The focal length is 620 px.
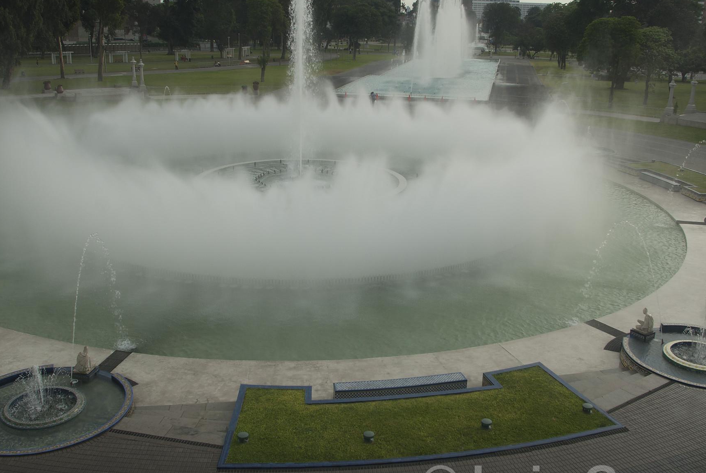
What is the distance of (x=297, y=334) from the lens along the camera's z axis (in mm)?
14522

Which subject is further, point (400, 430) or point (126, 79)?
point (126, 79)

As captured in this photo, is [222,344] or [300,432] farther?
[222,344]

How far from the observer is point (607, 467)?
9.64 meters

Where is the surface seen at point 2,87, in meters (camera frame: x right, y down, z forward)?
(-29.56, -12.59, 51.67)

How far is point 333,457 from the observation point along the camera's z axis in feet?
32.1

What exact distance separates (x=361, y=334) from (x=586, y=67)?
67.1 meters

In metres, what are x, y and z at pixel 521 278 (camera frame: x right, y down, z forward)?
(4.91, 1.22, 18.07)

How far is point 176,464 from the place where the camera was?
9.52 meters

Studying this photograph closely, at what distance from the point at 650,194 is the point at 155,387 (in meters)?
24.2

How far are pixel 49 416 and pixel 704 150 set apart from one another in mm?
39959

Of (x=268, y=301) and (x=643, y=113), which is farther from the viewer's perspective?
(x=643, y=113)

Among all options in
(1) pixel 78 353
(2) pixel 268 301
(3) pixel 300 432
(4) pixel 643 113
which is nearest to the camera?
(3) pixel 300 432

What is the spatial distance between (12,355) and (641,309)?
15.0 meters

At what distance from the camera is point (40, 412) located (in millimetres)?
10784

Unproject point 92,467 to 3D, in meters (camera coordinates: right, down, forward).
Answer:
(-3.92, 3.48, 9.34)

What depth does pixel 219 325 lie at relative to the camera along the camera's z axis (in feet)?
48.7

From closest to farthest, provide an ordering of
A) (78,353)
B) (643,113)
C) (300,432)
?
(300,432), (78,353), (643,113)

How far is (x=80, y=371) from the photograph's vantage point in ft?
38.6

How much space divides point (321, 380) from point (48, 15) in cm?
4513

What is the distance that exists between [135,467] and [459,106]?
4270 cm

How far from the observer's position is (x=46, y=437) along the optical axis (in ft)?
33.4

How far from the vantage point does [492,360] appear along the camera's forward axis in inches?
522
